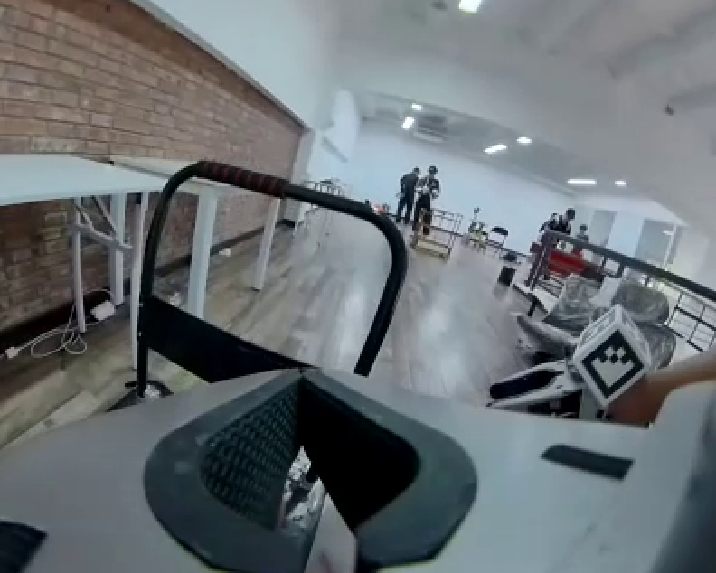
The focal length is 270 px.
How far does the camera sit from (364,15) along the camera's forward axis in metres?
2.56

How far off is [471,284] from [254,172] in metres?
3.49

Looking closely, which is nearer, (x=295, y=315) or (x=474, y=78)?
(x=295, y=315)

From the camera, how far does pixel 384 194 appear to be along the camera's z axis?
5.06 m

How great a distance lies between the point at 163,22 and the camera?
2.095ft

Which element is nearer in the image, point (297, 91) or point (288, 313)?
point (288, 313)

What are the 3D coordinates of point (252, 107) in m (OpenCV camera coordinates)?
(-0.795, -1.420, 1.752)

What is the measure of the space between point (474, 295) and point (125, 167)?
130.18 inches

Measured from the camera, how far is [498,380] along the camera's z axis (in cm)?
165.0

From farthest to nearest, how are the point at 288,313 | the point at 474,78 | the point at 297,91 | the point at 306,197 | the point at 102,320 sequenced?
the point at 474,78
the point at 297,91
the point at 288,313
the point at 102,320
the point at 306,197

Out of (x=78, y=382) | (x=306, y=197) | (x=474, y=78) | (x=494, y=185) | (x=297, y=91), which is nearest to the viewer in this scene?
(x=306, y=197)

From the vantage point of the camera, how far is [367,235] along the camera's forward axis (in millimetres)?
4553

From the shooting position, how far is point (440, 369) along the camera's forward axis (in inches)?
63.01

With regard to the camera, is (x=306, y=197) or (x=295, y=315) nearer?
(x=306, y=197)

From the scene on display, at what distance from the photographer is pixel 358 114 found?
454.9 cm

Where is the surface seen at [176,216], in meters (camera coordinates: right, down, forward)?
(-1.104, -0.412, 1.386)

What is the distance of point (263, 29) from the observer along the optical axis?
4.063 ft

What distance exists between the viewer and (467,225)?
501.1cm

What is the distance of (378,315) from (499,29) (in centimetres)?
435.0

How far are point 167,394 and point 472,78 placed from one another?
4151mm

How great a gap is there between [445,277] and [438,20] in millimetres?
3368

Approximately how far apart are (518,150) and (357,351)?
5.03 metres

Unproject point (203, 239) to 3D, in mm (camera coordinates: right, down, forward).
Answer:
(-560, -162, 877)
